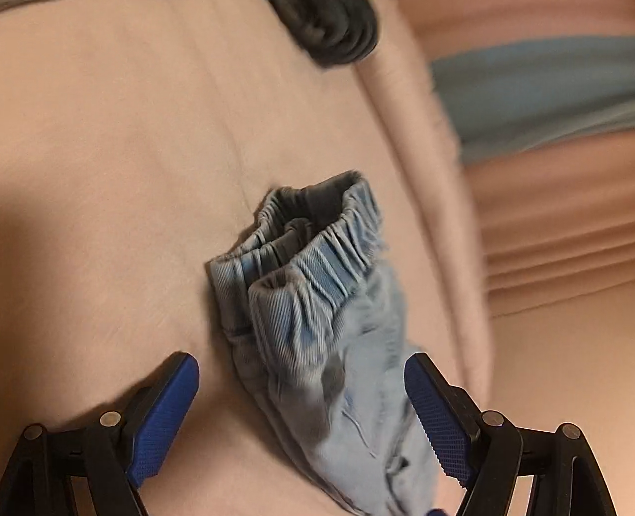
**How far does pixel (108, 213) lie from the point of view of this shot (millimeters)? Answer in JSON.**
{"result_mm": 86}

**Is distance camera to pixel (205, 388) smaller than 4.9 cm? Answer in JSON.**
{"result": false}

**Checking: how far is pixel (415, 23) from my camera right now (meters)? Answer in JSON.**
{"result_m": 0.944}

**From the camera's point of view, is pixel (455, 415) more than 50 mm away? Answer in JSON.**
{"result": true}

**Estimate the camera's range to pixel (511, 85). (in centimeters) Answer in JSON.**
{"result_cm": 94.3}

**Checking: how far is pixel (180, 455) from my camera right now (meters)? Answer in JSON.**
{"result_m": 0.090}

